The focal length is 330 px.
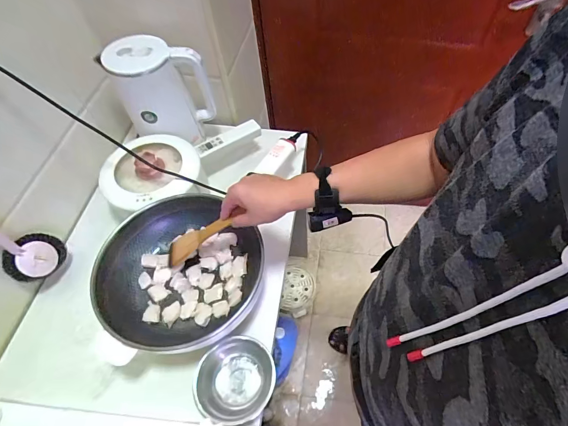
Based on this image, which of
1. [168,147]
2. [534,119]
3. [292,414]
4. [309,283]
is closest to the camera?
[534,119]

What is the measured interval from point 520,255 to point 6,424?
1.994ft

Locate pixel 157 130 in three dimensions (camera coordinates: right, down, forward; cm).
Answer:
(-26.8, -18.0, 75.9)

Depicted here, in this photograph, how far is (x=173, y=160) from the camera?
715 mm

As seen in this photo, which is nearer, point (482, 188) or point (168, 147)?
point (482, 188)

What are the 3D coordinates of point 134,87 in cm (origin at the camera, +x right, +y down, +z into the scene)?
(-28.2, -24.2, 67.9)

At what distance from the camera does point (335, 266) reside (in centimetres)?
137.3

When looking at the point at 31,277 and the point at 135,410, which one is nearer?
the point at 135,410

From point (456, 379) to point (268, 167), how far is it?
0.56 metres

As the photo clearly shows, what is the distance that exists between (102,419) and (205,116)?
23.74 inches

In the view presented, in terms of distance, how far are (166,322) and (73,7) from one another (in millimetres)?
645

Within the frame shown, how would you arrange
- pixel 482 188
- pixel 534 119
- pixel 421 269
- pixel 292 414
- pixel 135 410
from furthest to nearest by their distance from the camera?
pixel 292 414, pixel 135 410, pixel 421 269, pixel 482 188, pixel 534 119

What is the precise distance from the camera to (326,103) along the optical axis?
798 millimetres

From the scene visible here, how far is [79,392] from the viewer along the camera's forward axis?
61.0 cm

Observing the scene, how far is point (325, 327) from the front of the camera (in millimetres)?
1282

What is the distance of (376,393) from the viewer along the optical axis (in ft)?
1.10

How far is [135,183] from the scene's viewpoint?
70.2 cm

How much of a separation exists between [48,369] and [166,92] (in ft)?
1.78

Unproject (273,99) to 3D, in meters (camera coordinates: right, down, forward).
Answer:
(-0.018, -0.246, 0.728)

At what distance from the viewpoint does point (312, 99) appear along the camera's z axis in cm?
75.6

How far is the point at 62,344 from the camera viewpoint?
0.65 meters

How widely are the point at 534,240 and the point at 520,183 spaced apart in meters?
0.04

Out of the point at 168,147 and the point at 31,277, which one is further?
the point at 168,147
